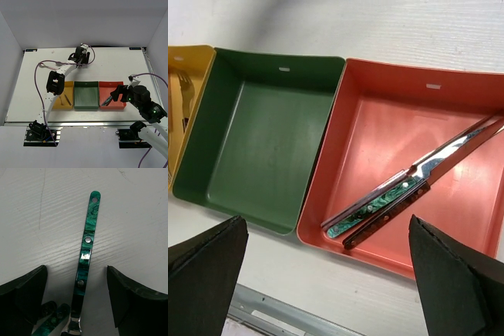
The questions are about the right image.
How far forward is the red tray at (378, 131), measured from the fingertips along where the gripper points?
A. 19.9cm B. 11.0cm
A.
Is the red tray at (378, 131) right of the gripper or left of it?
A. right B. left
A.
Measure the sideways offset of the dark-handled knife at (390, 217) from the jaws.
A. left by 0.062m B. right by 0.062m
B.
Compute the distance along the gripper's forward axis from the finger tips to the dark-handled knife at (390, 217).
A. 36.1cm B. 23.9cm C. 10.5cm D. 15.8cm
C.
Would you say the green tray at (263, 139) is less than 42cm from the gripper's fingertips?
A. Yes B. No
A.
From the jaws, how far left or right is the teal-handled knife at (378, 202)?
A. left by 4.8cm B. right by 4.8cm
B.
